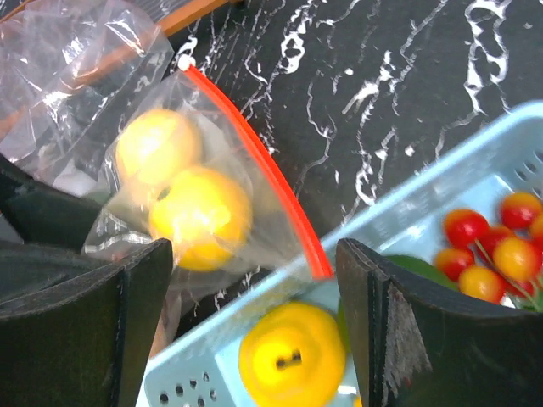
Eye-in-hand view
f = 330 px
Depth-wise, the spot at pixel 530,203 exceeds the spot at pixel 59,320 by 137 millimeters.
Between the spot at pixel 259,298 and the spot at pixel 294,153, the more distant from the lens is the spot at pixel 294,153.
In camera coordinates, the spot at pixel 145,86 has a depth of 383 millimeters.
